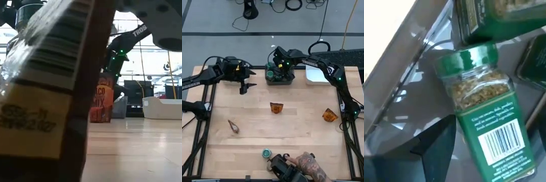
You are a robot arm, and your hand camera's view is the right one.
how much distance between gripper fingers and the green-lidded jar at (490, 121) about 8 millimeters
